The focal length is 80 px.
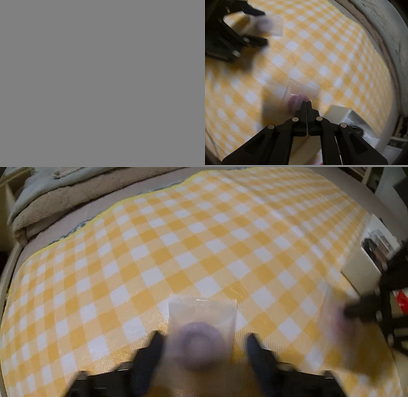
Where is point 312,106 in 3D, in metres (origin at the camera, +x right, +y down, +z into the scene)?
(0.012, 0.036, 0.119)

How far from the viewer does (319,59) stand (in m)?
0.13

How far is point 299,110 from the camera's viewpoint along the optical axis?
0.09 meters

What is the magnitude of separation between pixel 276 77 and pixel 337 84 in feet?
0.34

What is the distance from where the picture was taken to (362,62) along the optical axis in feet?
0.51

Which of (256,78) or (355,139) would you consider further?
(256,78)

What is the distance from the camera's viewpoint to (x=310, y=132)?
6.3cm

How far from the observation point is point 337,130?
0.06 m

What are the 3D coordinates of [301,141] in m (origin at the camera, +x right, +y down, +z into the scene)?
(-0.005, 0.105, 0.112)

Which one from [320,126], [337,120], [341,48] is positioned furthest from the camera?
[341,48]

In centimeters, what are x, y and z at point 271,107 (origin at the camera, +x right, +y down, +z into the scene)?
(-4.9, 3.5, 10.2)

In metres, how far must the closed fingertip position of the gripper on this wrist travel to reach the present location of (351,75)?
0.11

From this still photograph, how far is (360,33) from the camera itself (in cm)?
16.5

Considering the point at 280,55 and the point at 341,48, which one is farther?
the point at 341,48

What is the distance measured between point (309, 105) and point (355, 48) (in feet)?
0.57

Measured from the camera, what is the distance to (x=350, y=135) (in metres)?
0.05

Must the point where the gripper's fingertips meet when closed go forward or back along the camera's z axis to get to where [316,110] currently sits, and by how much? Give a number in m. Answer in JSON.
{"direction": "back", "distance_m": 0.037}

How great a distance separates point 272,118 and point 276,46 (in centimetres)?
11.1

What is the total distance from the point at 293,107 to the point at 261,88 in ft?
0.18

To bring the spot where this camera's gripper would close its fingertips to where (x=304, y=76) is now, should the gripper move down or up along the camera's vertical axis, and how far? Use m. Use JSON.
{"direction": "up", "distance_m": 0.047}

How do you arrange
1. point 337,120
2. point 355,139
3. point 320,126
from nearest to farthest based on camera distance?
point 355,139, point 320,126, point 337,120

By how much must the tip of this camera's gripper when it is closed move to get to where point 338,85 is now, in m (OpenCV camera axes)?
(0.060, -0.032, 0.003)

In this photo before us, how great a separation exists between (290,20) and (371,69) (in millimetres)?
245

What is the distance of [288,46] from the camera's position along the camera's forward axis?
0.378ft

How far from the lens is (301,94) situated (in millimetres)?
116

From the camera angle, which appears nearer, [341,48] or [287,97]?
[287,97]
